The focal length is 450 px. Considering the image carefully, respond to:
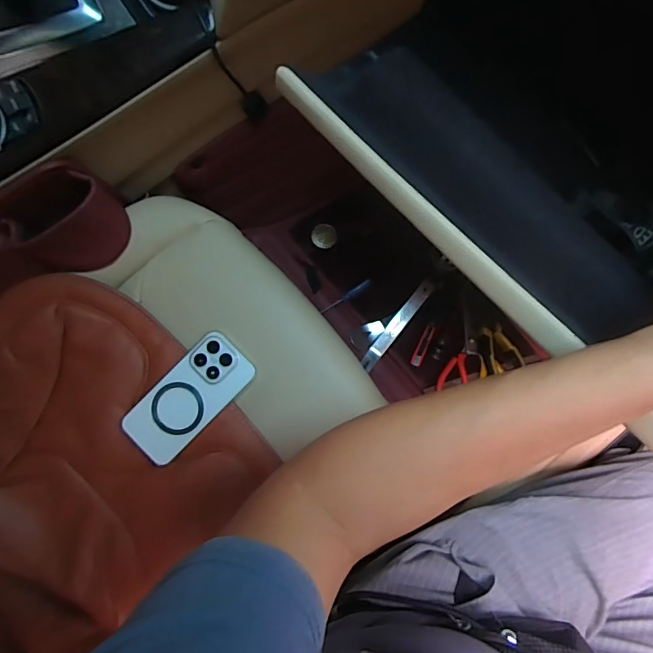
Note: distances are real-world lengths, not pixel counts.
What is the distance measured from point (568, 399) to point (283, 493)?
0.176 m

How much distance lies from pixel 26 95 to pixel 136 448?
1.219ft

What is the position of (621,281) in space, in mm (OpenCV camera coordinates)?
(209, -31, 310)

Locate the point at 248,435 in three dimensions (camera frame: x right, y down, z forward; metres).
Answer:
(-0.088, 0.126, 0.518)

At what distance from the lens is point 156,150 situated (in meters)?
0.564

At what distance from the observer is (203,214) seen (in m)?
0.540

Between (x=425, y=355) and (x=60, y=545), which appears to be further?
(x=425, y=355)

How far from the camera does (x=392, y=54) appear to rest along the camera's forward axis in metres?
0.341

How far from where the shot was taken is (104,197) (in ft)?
1.612

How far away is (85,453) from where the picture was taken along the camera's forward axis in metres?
0.562

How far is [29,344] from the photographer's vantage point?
52.8 cm

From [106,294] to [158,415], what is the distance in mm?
155

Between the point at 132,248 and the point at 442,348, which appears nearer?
the point at 132,248

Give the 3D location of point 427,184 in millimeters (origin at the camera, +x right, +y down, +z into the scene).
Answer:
(70, -96, 311)

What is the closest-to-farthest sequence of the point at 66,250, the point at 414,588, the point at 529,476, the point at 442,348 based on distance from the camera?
the point at 414,588
the point at 66,250
the point at 529,476
the point at 442,348

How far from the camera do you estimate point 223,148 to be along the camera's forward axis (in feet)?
1.919

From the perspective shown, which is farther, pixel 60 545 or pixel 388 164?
pixel 60 545

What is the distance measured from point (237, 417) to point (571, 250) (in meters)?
0.373

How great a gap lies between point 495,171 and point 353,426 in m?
0.202

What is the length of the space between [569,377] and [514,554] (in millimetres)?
327

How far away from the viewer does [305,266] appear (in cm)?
73.5

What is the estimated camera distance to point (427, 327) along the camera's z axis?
0.707 meters

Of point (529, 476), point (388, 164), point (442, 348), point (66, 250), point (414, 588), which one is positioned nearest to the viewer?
point (388, 164)
